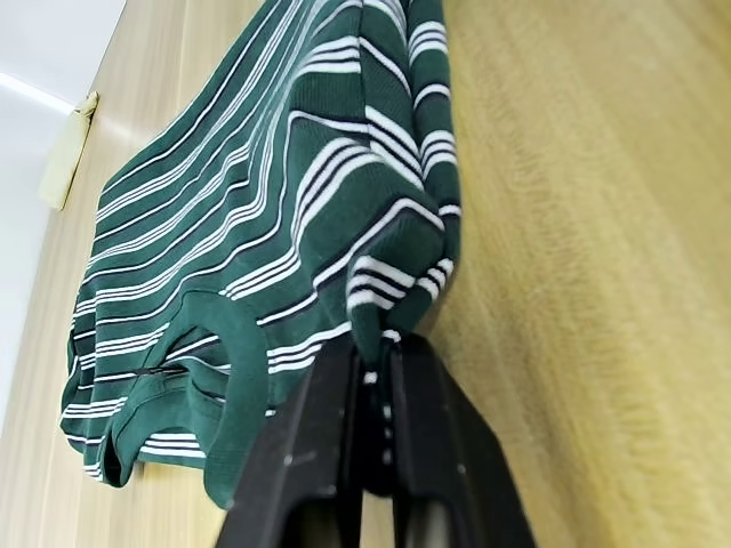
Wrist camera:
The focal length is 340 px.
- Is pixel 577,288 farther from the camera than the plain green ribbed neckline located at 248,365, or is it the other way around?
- The plain green ribbed neckline located at 248,365.
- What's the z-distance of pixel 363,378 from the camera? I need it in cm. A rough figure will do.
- 8 cm.
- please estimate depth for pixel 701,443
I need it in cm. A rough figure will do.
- 7 cm.
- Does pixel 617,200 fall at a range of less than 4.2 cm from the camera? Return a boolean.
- False
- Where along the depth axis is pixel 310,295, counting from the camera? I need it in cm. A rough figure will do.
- 13 cm.
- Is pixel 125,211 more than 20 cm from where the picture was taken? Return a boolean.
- True
